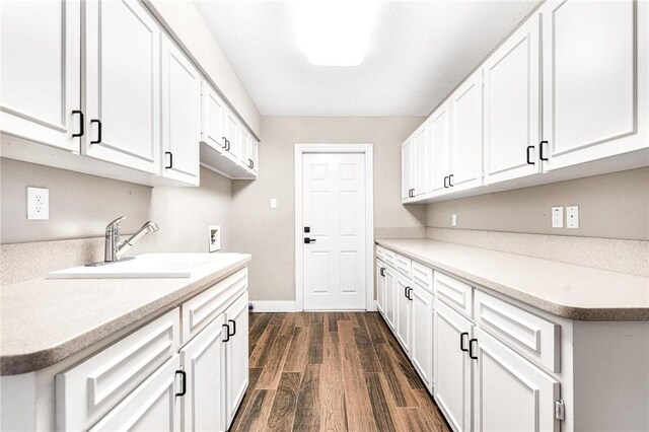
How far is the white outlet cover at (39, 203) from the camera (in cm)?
116.3
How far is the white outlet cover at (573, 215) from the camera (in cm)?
162.4
